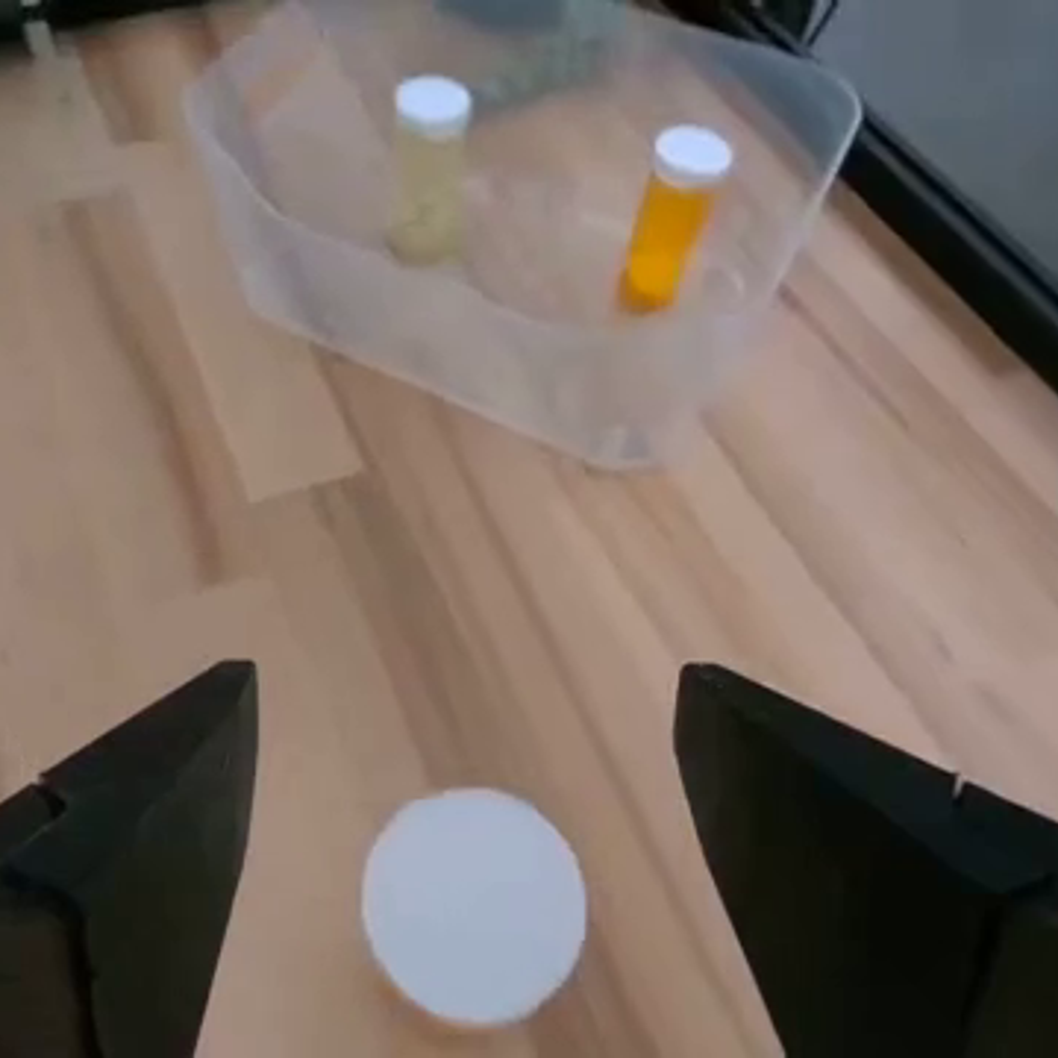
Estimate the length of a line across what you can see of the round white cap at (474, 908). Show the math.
Physical span ≈ 4.4 cm
Edges: (362, 908), (583, 908)
Span in the image = 583 - 362 = 221 px
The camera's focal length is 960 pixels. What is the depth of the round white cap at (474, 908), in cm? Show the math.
Depth = focal length · physical span / span in the image = 960 · 4.4 / 221 = 19.1 cm
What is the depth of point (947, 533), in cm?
31.7
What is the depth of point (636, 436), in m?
0.31
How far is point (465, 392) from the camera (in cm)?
33.5
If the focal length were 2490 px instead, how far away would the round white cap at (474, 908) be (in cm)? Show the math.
Depth = focal length · physical span / span in the image = 2490 · 4.4 / 221 = 49.6 cm
